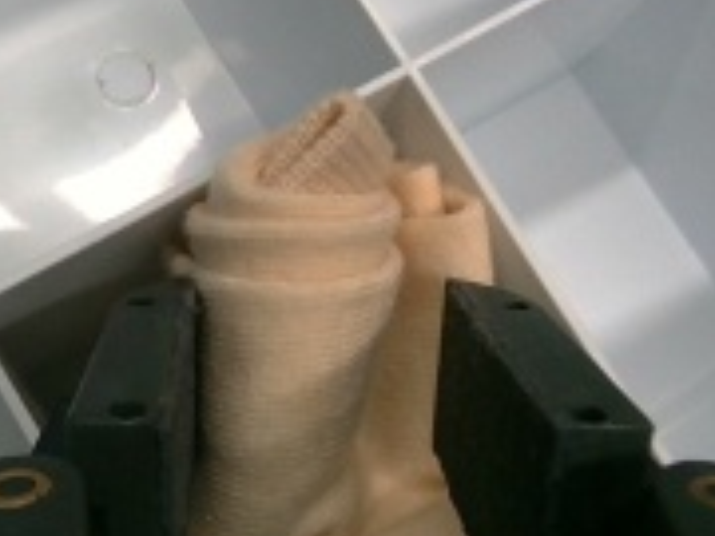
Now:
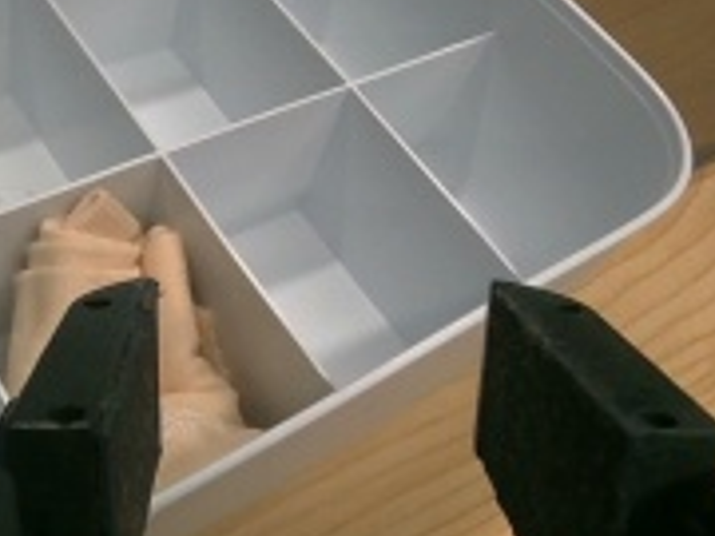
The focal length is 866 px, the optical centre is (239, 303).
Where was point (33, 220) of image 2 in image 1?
[169, 216]
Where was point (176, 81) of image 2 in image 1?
out of view
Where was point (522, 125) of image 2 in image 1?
out of view
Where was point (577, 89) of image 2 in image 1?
out of view
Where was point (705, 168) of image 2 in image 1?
out of view
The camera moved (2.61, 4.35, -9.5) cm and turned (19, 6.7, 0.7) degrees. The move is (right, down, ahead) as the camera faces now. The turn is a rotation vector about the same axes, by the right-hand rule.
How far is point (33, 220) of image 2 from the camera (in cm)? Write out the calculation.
Same point in image 1: (169, 216)
Lens distortion: small
Without the rotation = (169, 216) rotated by (-19, -6.7, -0.7) degrees = (63, 510)
Shift in y = 510 - 220 = 290 px
Pixels from centre = 510 - 303 = 207 px
Depth = (focal length * move down - pixels from centre * move ahead) / shift = (866 * 4.35 - 207 * (-9.5)) / 290 = (3767.1 - (-1966.5)) / 290 = 5733.6 / 290 = 19.8 cm
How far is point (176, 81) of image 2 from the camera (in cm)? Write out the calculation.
Same point in image 1: out of view, so can't triangulate
Depth ~ 29.8 cm
